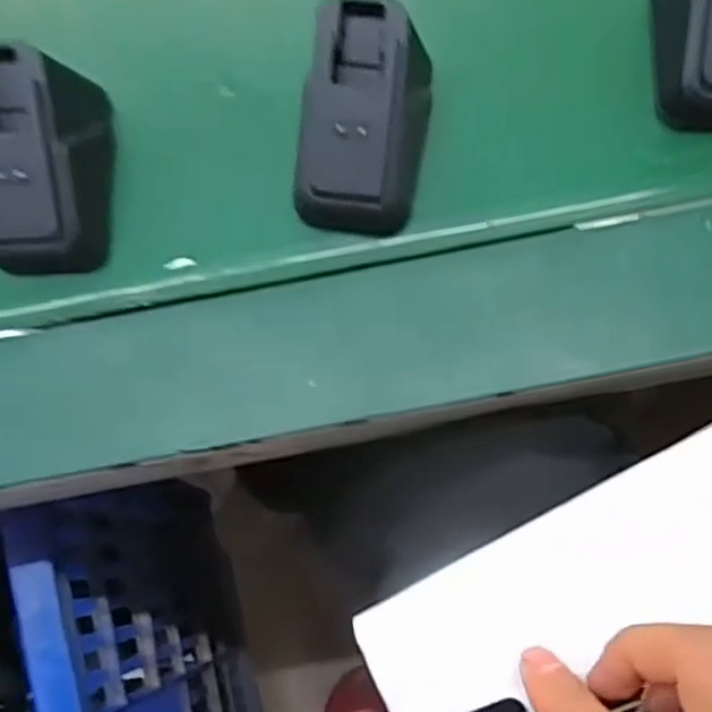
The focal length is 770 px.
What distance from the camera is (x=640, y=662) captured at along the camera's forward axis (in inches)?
8.23

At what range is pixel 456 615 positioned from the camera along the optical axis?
247mm

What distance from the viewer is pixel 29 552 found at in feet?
1.137

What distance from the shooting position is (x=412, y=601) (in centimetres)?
24.8

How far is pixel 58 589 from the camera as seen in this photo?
34.8cm

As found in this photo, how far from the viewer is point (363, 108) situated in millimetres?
263

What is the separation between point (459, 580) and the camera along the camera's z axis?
0.813 ft

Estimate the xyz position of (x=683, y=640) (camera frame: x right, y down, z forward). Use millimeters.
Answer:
(92, 81, 202)

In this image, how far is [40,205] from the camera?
26.8 centimetres

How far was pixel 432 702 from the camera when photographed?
9.63 inches
